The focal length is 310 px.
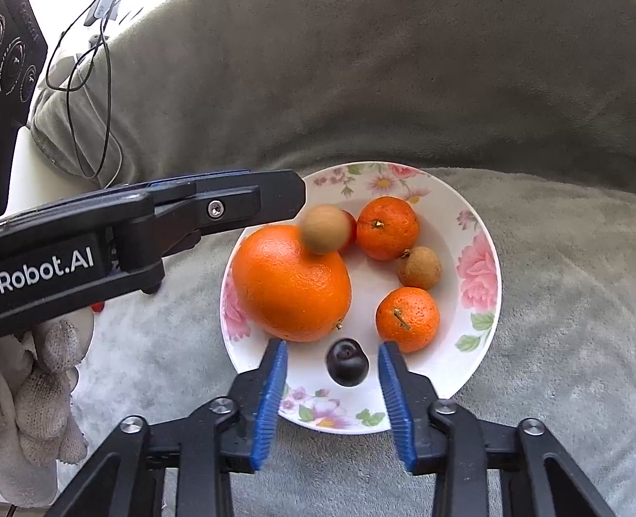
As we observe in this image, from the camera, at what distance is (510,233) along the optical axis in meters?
0.185

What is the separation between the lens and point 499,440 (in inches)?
2.40

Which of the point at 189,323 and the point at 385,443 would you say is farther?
the point at 189,323

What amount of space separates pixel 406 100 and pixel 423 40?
53mm

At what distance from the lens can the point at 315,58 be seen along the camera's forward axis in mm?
191

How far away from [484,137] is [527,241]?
8.9 cm

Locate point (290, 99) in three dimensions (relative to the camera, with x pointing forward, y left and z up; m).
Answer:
(0.234, 0.024, 0.134)

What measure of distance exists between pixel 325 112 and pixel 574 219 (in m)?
0.219

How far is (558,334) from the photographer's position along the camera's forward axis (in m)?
0.146

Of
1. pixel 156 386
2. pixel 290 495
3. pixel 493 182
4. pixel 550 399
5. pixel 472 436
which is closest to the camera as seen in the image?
pixel 472 436

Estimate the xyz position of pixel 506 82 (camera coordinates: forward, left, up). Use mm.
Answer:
(157, -130, 125)

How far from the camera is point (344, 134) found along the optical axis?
0.830 feet

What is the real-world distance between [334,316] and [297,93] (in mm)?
180

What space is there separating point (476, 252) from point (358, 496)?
167mm

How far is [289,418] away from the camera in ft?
0.504

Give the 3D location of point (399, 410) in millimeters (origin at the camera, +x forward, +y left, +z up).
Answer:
(79, -24, -44)

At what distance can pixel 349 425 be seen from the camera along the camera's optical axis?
0.472 feet

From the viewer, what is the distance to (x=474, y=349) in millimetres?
141

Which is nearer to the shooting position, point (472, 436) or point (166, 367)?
point (472, 436)

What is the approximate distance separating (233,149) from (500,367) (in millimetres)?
315

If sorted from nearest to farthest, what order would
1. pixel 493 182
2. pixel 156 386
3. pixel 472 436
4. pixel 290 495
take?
pixel 472 436 < pixel 290 495 < pixel 493 182 < pixel 156 386

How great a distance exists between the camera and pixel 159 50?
19.4 centimetres

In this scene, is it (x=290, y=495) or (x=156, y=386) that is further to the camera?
(x=156, y=386)
